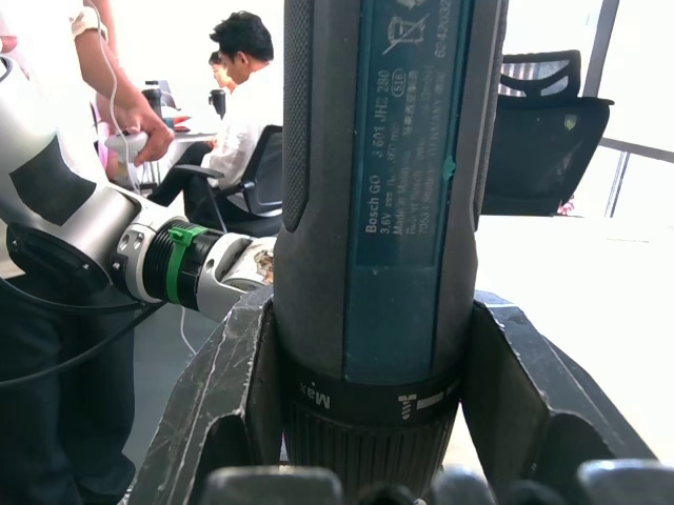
Depth-wise, the spot at pixel (123, 256) exceeds the spot at pixel (509, 345) by 0.21 metres.
The estimated depth of the spot at pixel (355, 248) from the camera is 0.06 metres.
The spot at pixel (266, 331) has a depth from the camera of 0.07 metres.
Given the spot at pixel (44, 155) and the spot at pixel (537, 356), the farther one from the lens is the spot at pixel (44, 155).
From where the picture was taken, the spot at pixel (38, 219) is about 0.26 metres away.
The segment joining the spot at pixel (355, 248) and the spot at pixel (38, 219) has a length of 0.28 metres.
